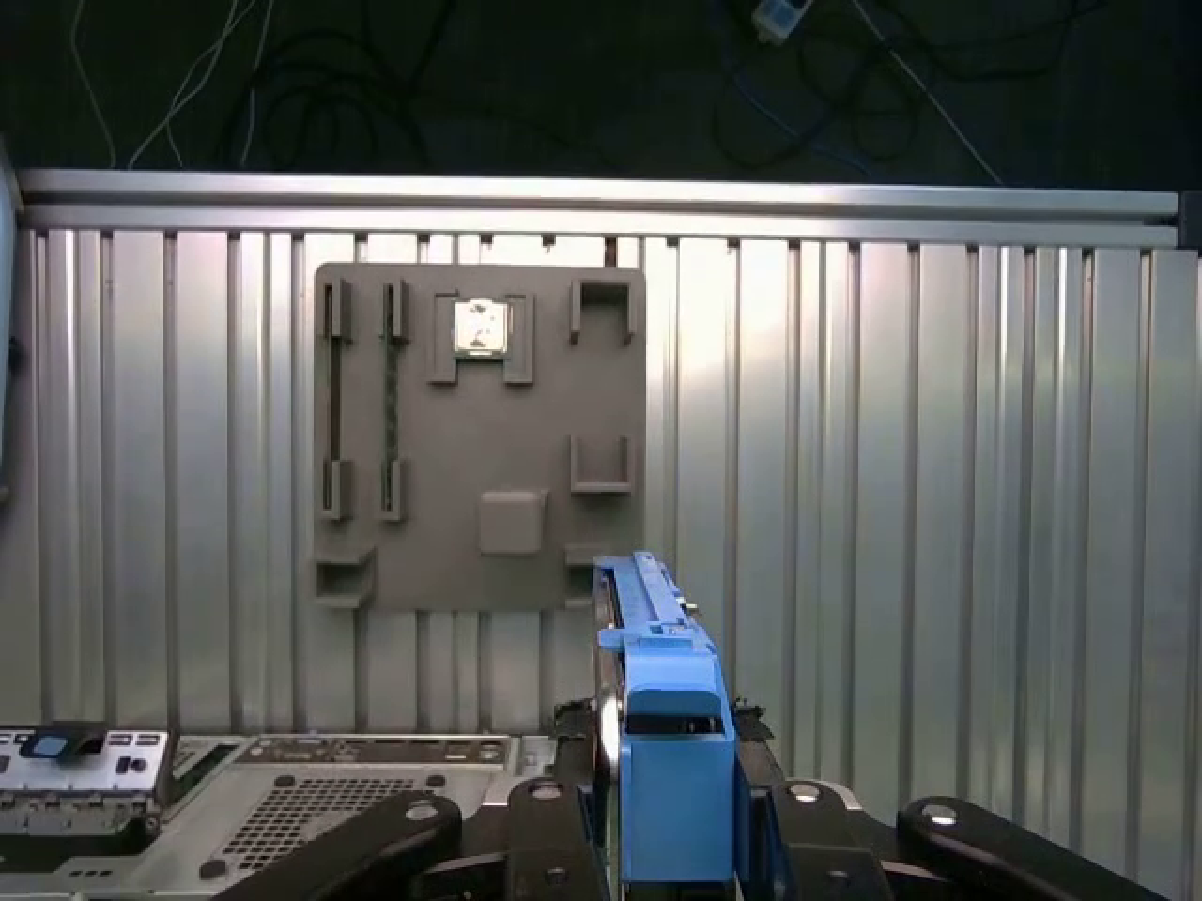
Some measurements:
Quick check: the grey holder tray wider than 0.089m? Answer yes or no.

Yes

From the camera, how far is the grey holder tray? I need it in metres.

0.463m, roughly.

